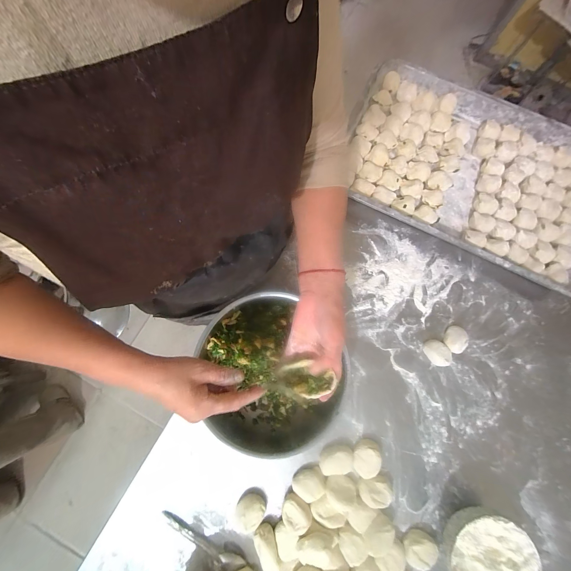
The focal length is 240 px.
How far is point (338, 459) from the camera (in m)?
0.420
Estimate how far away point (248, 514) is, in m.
0.400
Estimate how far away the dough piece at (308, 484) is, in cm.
42.8
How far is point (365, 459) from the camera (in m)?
0.419
